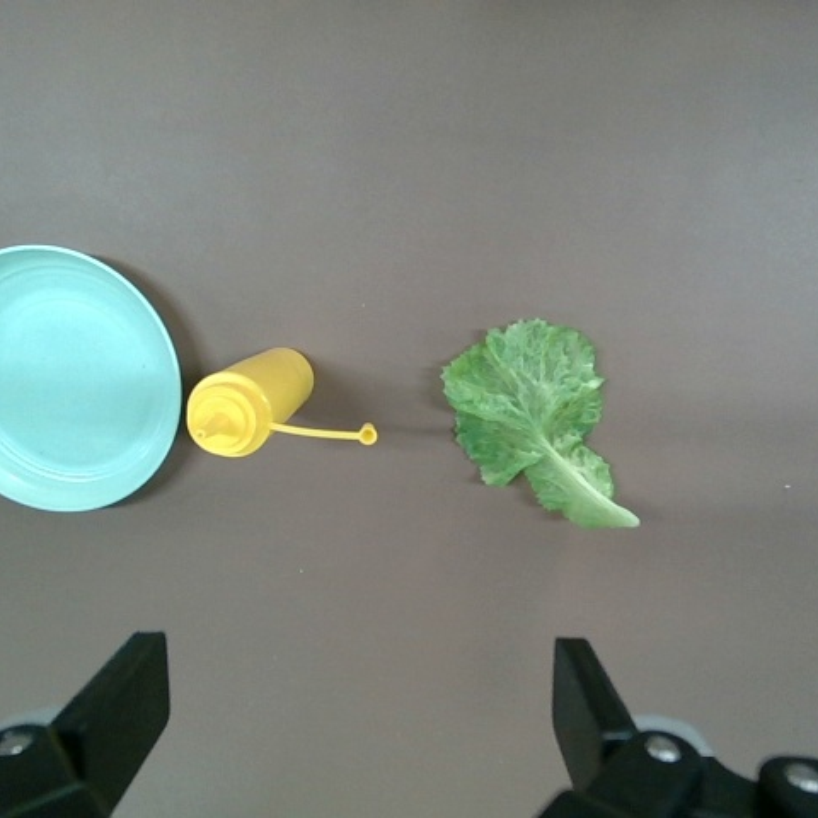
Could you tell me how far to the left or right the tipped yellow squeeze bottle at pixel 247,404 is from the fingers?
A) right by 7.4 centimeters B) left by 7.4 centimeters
B
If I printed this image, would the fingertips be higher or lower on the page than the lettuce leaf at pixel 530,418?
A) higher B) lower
B
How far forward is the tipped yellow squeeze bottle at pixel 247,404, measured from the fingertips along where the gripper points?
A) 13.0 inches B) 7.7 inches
B
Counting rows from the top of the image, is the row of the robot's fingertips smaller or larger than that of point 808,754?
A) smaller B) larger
A
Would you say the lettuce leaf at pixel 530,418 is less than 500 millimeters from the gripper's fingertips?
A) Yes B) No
A
